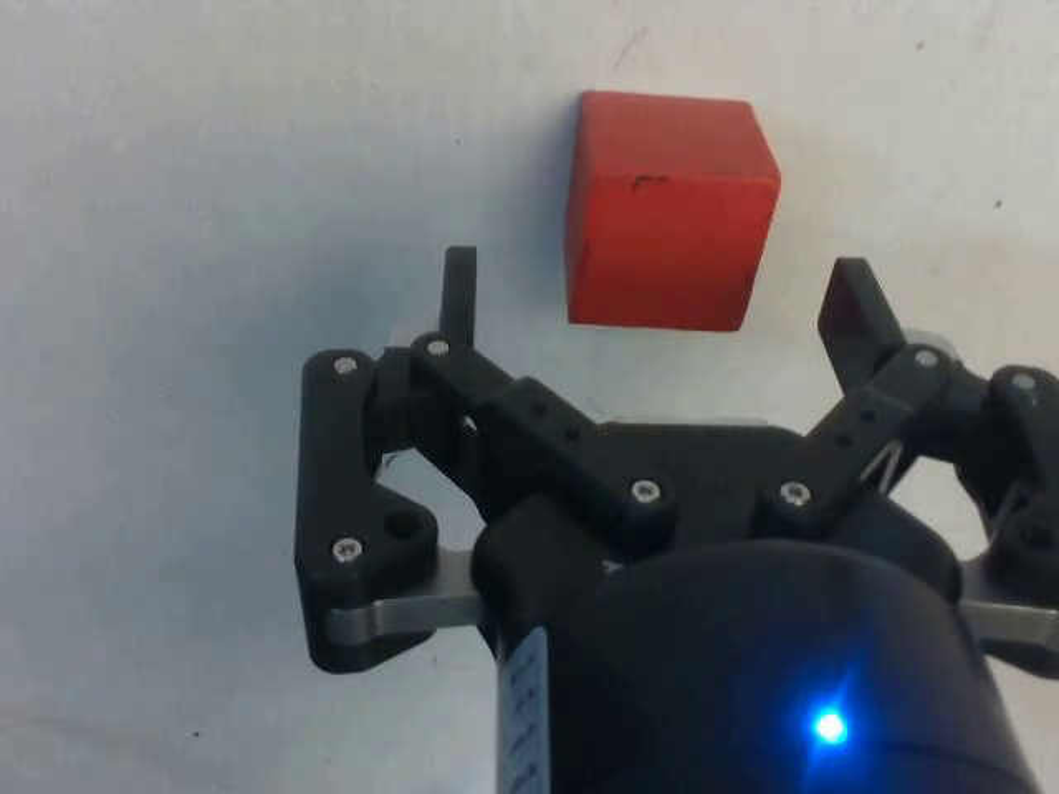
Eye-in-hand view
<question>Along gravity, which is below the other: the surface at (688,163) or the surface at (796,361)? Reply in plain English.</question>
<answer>The surface at (796,361) is lower.</answer>
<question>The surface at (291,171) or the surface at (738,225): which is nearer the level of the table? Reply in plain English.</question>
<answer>The surface at (291,171) is lower.</answer>
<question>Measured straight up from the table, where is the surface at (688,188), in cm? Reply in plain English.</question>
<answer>Its height is 5.1 cm.</answer>
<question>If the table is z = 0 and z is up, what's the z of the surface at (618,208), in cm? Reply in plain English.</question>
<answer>It's 5.1 cm up.</answer>
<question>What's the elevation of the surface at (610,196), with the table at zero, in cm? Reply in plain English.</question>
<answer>It's 5.1 cm up.</answer>
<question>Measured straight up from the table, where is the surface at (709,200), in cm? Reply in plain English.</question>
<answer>It's 5.1 cm up.</answer>
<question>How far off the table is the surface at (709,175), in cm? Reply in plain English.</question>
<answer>Its height is 4.9 cm.</answer>
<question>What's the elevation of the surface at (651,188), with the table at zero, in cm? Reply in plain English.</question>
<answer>Its height is 5.1 cm.</answer>
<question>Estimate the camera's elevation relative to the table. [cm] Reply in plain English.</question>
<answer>The camera is at 28.6 cm.</answer>
